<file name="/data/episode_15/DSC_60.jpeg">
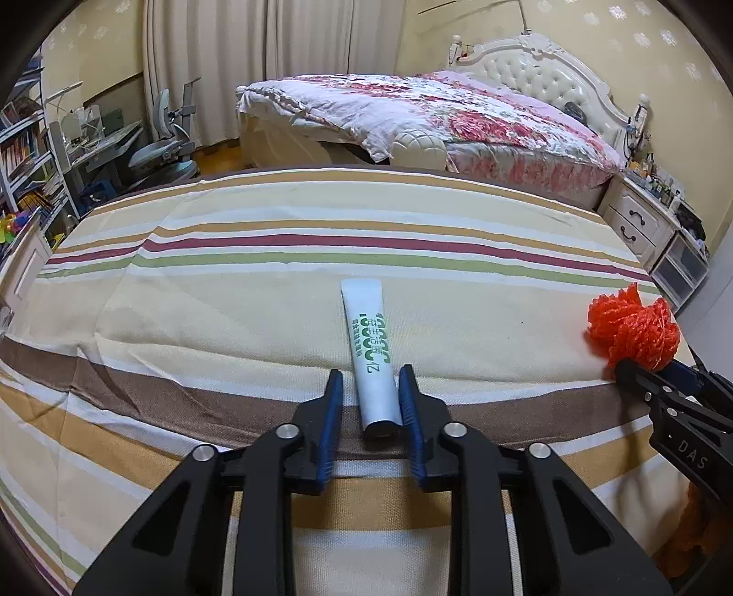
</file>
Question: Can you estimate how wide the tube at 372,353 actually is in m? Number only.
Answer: 0.02

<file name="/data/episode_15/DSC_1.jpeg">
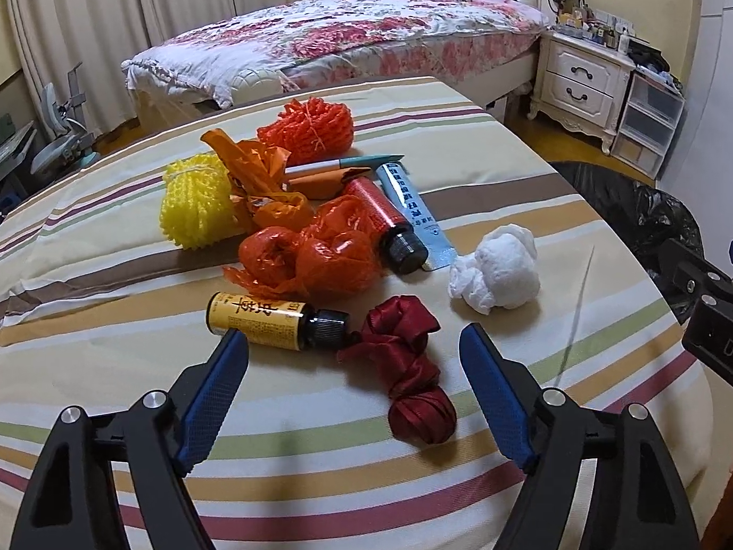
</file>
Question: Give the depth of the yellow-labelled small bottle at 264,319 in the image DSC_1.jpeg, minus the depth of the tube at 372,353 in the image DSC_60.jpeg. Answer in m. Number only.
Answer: 0.02

